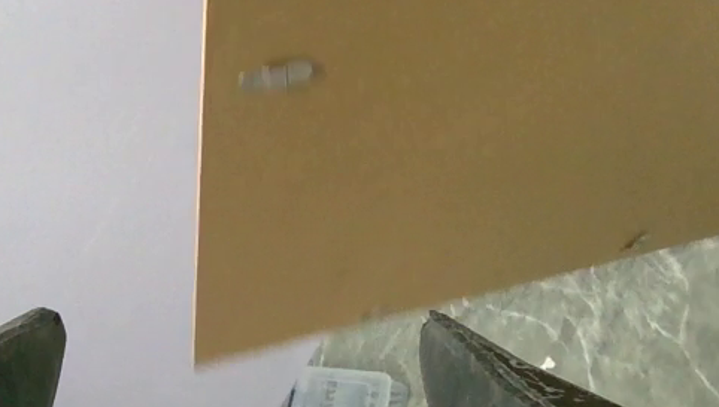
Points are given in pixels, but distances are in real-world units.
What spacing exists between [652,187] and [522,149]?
12.0cm

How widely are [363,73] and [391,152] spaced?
4.6 centimetres

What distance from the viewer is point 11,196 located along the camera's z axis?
0.58 metres

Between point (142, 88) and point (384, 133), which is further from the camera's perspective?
point (142, 88)

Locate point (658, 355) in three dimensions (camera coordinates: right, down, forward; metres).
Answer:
(0.217, 0.113, 0.502)

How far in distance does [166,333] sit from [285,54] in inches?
22.19

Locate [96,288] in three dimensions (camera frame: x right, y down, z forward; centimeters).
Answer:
(-27.8, 8.9, 64.4)

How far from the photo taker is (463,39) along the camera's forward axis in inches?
9.07

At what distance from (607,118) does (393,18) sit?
0.14 meters

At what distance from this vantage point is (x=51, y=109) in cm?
56.8

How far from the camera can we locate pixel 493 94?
0.26 meters

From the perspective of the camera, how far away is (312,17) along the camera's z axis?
0.20 metres

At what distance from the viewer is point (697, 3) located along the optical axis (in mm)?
272

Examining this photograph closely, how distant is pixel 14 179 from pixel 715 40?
0.55 m

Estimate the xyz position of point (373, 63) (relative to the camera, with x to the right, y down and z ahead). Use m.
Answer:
(0.004, -0.046, 0.220)

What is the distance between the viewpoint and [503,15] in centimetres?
23.0

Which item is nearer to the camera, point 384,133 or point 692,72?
point 384,133

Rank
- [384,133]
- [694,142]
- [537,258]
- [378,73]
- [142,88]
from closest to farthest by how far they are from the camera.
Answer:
[378,73]
[384,133]
[694,142]
[537,258]
[142,88]

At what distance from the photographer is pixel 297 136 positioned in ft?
0.75

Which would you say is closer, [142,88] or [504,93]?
[504,93]

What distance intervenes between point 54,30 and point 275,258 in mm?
400

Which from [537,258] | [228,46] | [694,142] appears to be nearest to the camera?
[228,46]

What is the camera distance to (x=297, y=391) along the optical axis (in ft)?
2.34
